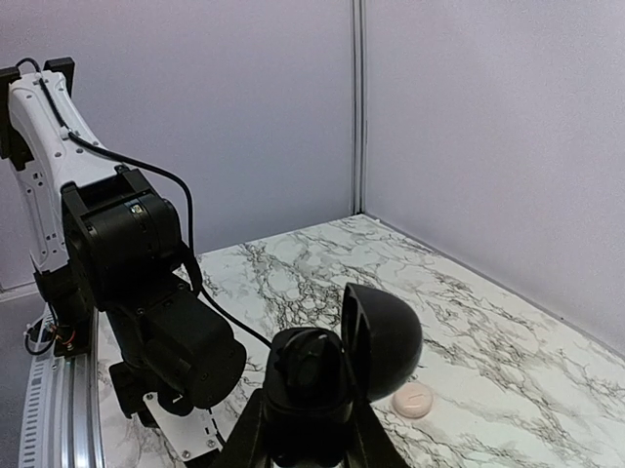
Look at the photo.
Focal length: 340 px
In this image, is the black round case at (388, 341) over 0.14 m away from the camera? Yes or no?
no
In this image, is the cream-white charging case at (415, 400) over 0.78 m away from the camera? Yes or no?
no
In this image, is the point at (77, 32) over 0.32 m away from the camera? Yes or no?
yes
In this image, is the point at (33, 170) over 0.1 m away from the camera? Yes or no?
yes
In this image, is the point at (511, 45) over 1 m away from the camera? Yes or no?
no
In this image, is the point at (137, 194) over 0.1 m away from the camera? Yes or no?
yes
